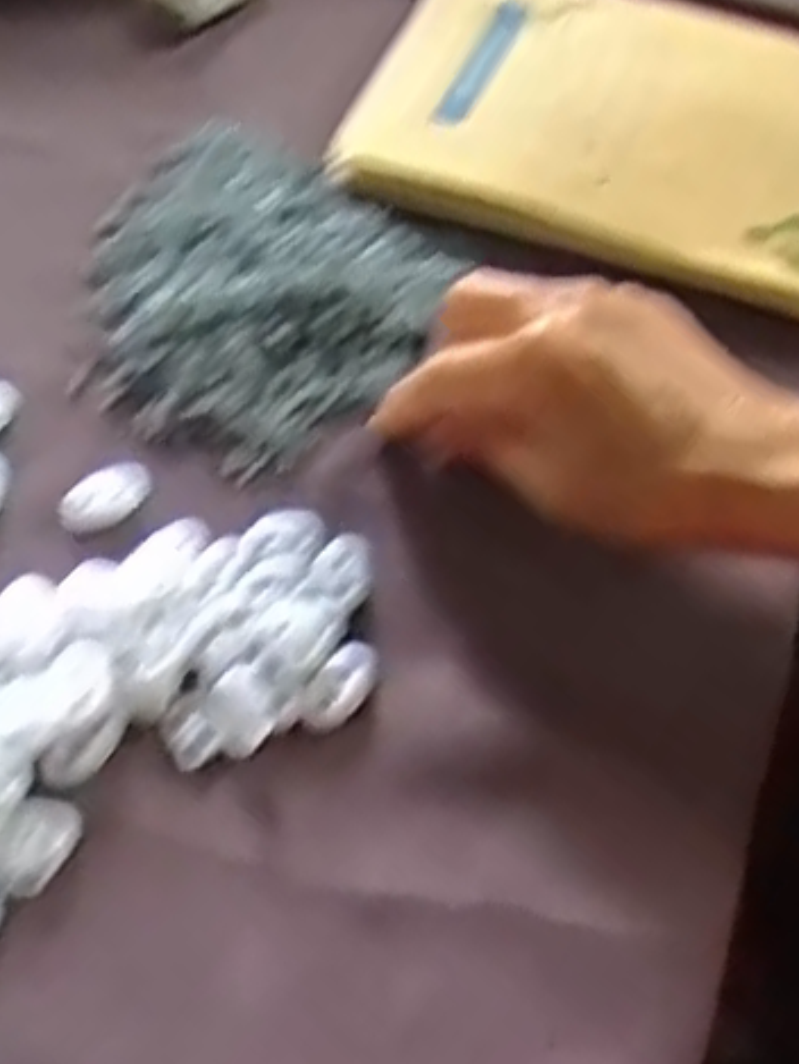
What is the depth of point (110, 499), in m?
0.386
